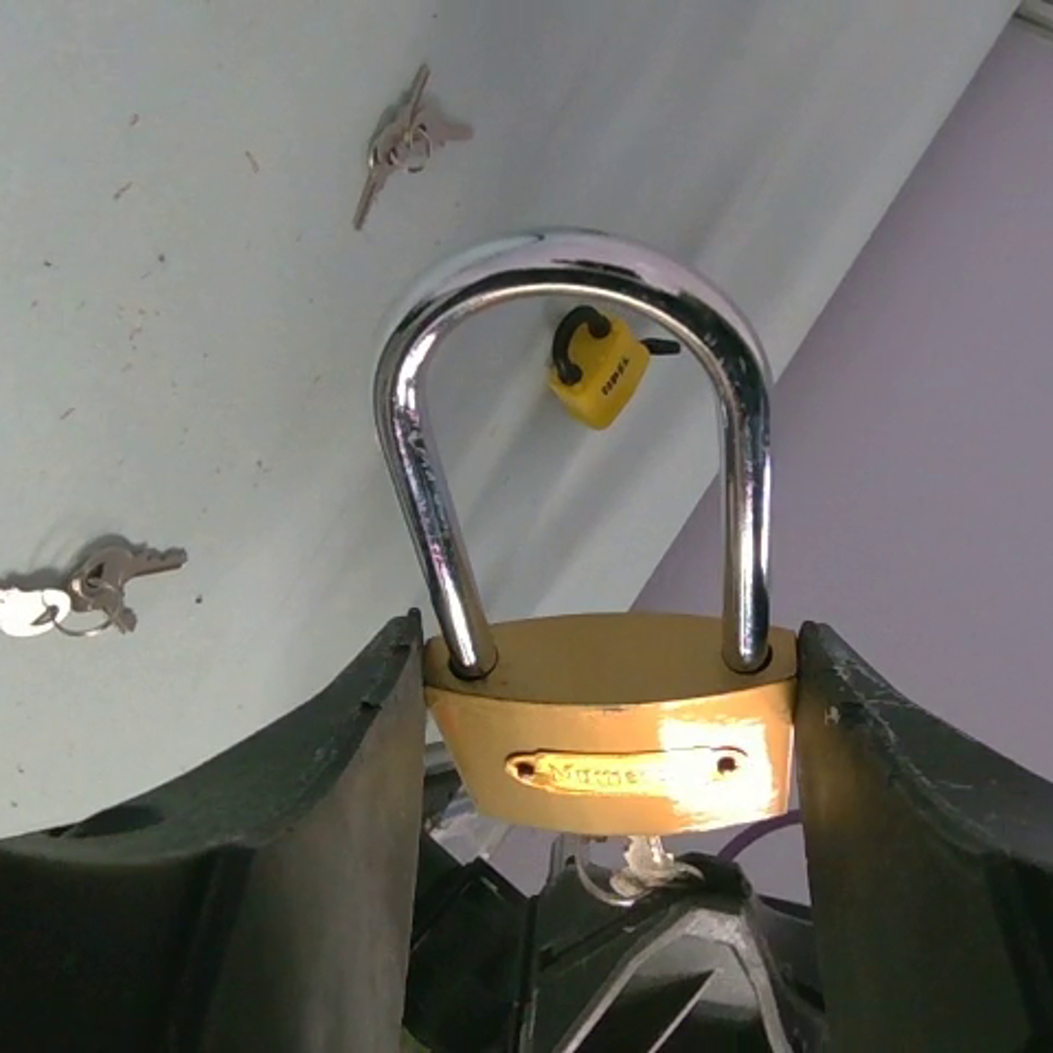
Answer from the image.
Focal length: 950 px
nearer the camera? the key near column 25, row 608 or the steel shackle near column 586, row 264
steel shackle
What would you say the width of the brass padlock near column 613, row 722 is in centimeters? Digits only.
4.6
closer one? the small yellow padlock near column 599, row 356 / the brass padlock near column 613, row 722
brass padlock
